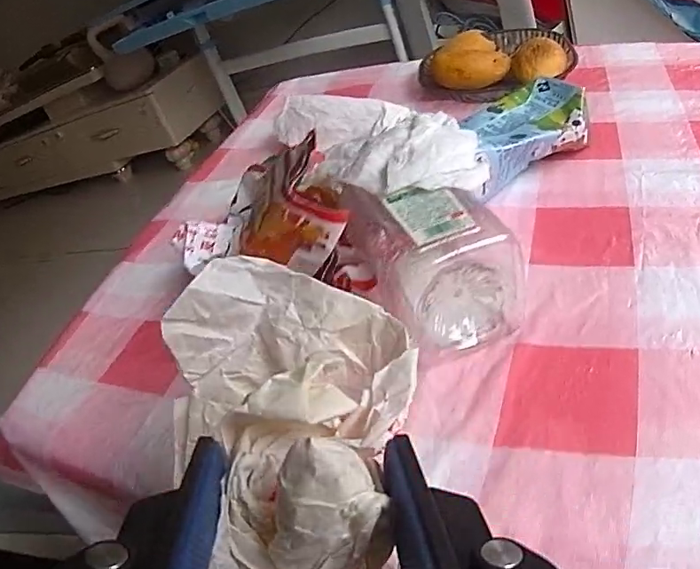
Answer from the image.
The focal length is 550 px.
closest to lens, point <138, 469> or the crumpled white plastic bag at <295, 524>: crumpled white plastic bag at <295, 524>
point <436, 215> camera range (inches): 8.8
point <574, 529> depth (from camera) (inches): 6.3
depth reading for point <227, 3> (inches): 41.0
